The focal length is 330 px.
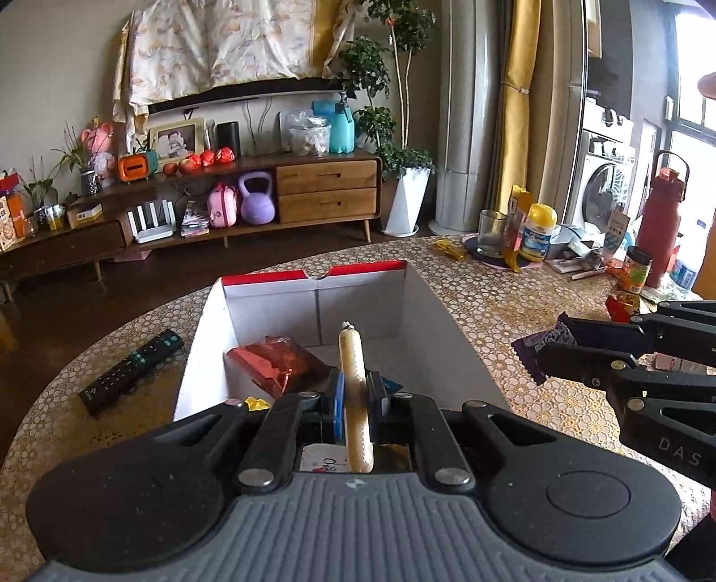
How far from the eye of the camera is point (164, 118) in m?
1.369

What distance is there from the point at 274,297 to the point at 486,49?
64.95 inches

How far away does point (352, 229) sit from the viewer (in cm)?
178.2

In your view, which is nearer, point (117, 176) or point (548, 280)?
point (548, 280)

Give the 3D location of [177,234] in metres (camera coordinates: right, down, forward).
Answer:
(-0.883, -0.318, 1.486)

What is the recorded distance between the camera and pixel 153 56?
110.0cm

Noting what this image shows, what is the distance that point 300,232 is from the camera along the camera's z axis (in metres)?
1.758

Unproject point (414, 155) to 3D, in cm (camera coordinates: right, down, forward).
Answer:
(30.1, -71.7, 156.4)

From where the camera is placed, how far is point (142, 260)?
1.556m

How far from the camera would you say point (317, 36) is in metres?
1.272

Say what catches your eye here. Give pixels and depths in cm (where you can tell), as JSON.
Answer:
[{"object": "glass", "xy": [491, 233]}, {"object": "pale sausage stick", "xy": [354, 380], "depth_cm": 12.9}, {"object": "gold patterned tablecloth", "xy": [492, 291], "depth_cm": 49.6}, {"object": "black remote", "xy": [132, 369], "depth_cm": 32.1}, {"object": "red flask", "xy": [660, 224]}, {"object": "red foil packet", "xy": [278, 365], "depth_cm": 29.0}]

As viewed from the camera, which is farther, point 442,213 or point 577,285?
point 442,213

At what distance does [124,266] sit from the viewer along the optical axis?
4.972 feet

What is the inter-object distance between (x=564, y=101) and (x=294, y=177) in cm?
136.5

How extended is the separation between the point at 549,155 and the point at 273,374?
1.661 m

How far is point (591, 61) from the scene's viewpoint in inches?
54.80

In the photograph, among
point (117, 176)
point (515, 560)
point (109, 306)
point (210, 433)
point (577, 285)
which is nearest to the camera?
point (515, 560)

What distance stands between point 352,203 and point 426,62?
876 millimetres
